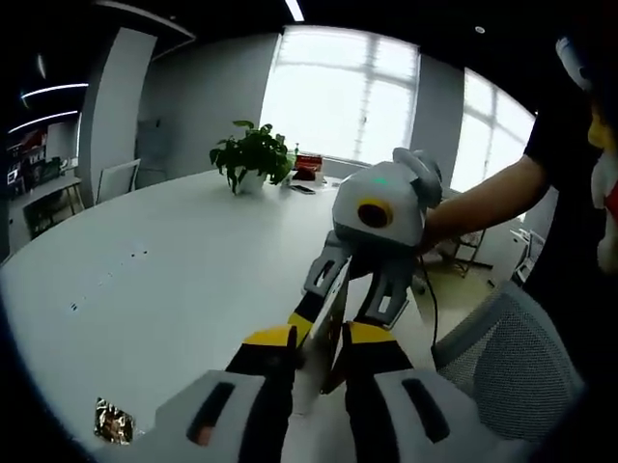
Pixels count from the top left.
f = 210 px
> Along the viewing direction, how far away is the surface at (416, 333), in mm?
288 mm.
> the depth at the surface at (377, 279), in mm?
169 mm.
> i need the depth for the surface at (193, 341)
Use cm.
21 cm.
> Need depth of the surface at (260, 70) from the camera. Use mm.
1878 mm.
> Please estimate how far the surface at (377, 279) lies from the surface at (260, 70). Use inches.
108 in.
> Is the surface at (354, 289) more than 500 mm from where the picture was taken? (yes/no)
No.
